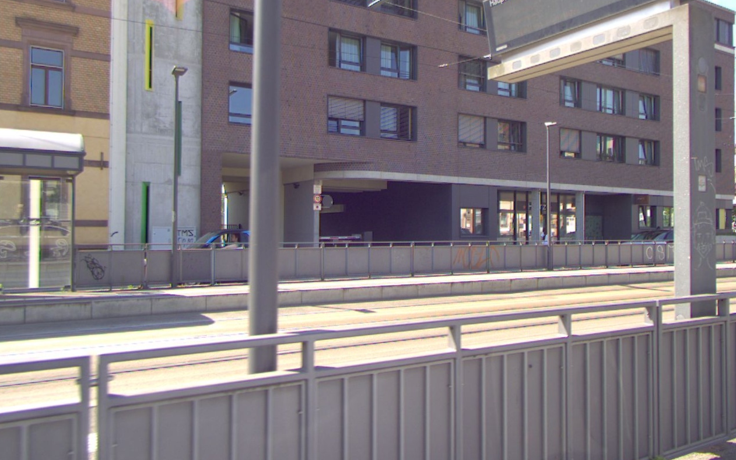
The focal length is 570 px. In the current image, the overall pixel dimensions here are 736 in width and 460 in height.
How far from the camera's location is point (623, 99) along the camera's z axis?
3705 centimetres

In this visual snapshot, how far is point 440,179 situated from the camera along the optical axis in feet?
98.2

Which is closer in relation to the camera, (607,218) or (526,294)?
(526,294)

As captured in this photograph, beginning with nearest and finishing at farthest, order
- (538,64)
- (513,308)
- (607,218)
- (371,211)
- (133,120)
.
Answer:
(538,64) < (513,308) < (133,120) < (371,211) < (607,218)

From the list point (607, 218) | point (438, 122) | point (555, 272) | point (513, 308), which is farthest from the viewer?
point (607, 218)

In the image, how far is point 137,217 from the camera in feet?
71.2

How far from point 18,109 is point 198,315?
14.0 meters

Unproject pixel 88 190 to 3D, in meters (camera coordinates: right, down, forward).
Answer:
(-10.18, -1.36, 20.61)

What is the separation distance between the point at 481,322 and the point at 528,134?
2464cm

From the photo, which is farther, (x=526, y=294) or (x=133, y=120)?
(x=133, y=120)

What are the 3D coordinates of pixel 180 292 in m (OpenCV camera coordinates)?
(-3.50, 1.12, 10.64)

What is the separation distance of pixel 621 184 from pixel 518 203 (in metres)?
7.29

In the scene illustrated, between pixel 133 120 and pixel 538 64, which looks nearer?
pixel 538 64

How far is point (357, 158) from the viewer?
87.4 feet

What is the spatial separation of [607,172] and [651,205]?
5.18 meters

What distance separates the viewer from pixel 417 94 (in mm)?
28242

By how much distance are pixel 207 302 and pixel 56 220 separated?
12227 mm

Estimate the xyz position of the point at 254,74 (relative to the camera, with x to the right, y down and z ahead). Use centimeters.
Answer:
(-42, -55, 209)

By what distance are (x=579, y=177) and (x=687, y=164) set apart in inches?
1297

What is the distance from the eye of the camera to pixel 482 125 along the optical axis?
30.8 metres

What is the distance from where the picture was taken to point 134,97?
21495 millimetres

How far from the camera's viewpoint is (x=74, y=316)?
9.68m

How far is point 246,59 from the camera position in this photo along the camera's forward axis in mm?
2064
